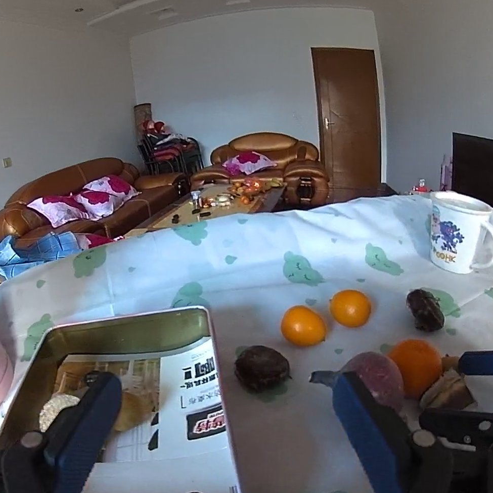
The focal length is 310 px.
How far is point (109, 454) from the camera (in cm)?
18.2
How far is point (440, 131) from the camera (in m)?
2.047
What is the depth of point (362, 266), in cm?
38.1
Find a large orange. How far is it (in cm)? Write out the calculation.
Position in the image: (304, 326)
Edge pixels: (295, 344), (312, 310)
Apparent size = sqrt((312 - 295)^2 + (344 - 310)^2) = 38 px
Real size: about 3.3 cm
Distance = focal length * real size / apparent size = 310 * 3.3 / 38 = 26.9 cm
